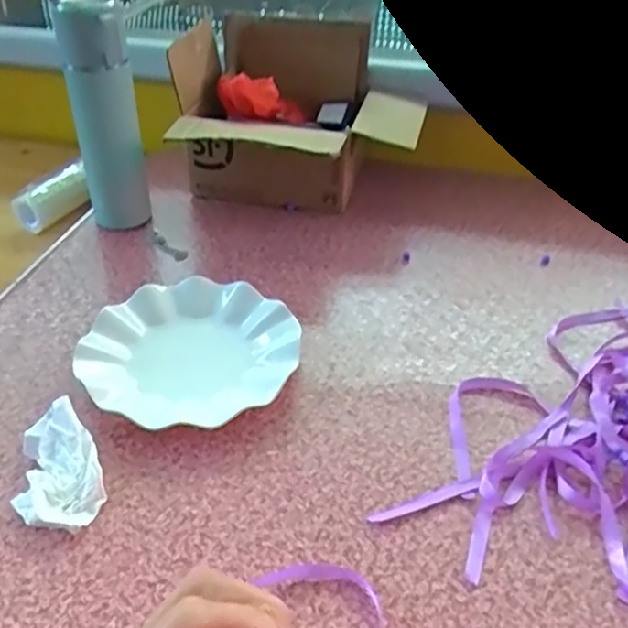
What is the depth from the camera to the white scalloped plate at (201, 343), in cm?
55.5
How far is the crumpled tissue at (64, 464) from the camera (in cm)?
45.5
